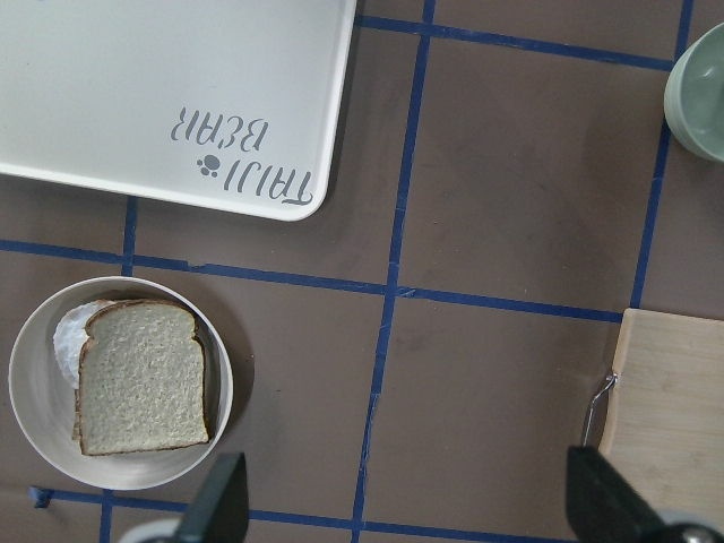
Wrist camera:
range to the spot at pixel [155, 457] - 50.3 centimetres
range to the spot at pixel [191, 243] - 48.3 centimetres
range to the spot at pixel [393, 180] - 48.2 centimetres
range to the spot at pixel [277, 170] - 47.6 centimetres
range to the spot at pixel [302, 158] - 47.5 centimetres
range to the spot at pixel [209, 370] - 49.4 centimetres
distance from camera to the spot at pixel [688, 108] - 47.3 centimetres
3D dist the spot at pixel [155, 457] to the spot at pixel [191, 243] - 21.0 centimetres
